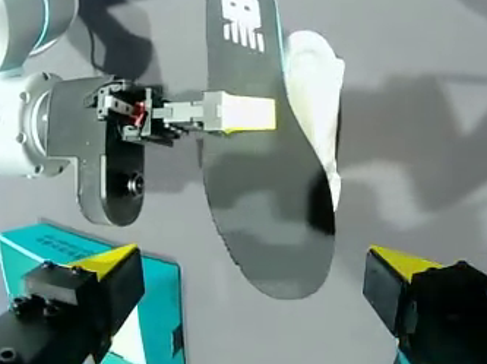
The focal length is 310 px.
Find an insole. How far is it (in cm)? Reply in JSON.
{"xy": [269, 199], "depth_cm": 21.6}
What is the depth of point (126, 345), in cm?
50.4
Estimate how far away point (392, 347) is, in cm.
41.4
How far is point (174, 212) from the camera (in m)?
0.489
